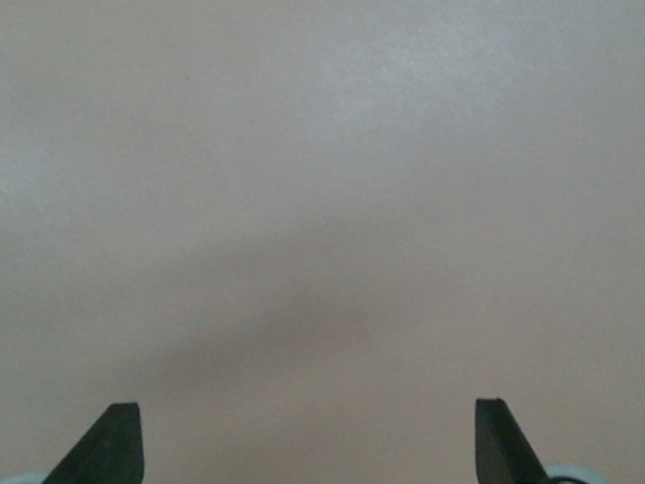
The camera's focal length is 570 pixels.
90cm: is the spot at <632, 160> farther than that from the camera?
no

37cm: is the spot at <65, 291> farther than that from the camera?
yes

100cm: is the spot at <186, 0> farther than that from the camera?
no

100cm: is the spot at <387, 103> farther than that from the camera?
no

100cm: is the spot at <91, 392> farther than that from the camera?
no

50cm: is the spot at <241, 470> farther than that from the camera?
yes

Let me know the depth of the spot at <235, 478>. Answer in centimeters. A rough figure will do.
69cm

